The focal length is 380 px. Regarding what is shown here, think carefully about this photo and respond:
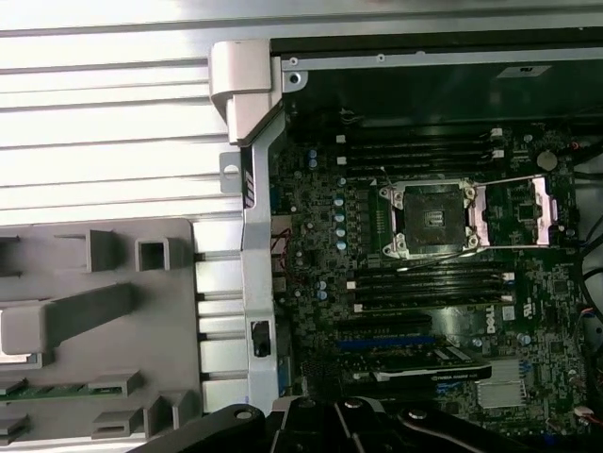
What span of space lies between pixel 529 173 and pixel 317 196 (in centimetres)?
21.0

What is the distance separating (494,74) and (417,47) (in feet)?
0.226

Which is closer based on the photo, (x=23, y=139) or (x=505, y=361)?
(x=505, y=361)

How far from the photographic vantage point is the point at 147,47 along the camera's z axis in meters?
0.381

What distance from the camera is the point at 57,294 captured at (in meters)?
0.366

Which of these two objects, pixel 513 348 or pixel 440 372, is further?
pixel 513 348

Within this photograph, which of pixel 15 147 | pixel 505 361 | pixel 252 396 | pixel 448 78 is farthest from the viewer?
pixel 15 147

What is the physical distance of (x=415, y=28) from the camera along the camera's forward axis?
38.6 centimetres

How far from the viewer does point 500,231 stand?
0.361 metres

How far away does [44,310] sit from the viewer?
0.230 m

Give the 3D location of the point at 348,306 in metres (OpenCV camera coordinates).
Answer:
(0.046, 0.072, 0.355)

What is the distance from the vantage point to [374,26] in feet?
1.267

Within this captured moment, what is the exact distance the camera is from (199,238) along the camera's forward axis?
0.376 metres

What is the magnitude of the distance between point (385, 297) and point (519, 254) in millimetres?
138

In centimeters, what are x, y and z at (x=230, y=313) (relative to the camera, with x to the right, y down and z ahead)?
(-6.9, 8.3, 37.4)

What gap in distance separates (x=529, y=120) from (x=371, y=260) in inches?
8.15

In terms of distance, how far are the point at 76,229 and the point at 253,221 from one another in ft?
0.800

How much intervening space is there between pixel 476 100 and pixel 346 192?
0.438 feet

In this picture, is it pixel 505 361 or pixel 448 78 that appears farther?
pixel 505 361

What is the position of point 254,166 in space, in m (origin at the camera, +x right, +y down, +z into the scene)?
(-0.027, -0.038, 0.224)

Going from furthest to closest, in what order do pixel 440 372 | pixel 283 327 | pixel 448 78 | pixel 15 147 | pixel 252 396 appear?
1. pixel 15 147
2. pixel 283 327
3. pixel 440 372
4. pixel 448 78
5. pixel 252 396

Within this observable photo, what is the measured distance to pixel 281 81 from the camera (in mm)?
213

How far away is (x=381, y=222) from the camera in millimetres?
358
